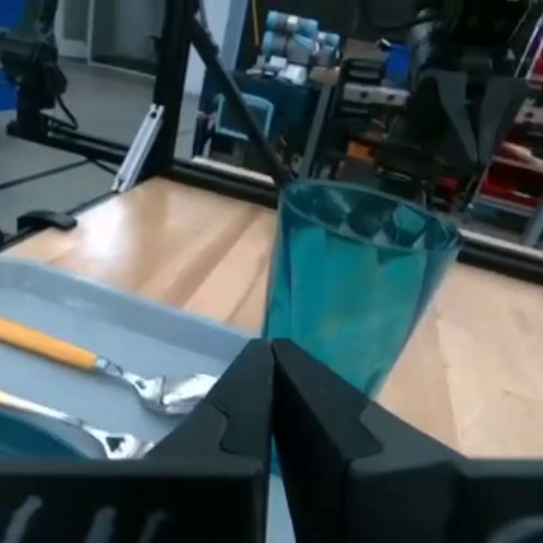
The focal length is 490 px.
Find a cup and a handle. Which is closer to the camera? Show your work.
Cup: at (365, 249), depth ≈ 20.1 cm
Handle: at (14, 334), depth ≈ 33.9 cm
Depths: 20.1 < 33.9
Closer to the camera: cup
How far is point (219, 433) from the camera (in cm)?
6.4
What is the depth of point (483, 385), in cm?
40.9
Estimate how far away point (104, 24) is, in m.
4.22
